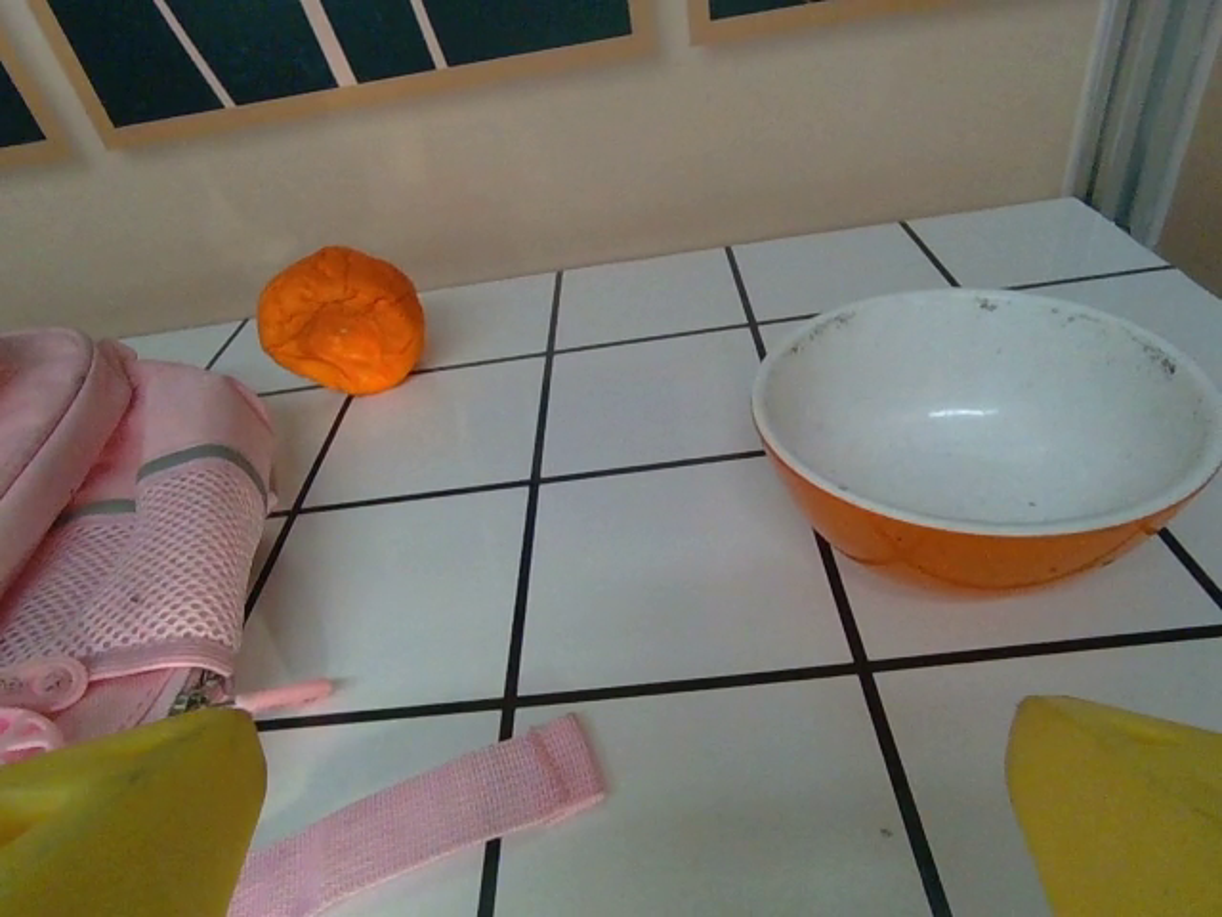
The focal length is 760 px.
From the middle of the image, which direction, right or left, should a sideways sweep go so that it reaches the border having never met the orange ball? right
Mirror this picture across its horizontal midline: is the orange-and-white bowl at pixel (984,430) now right or left of centre? right
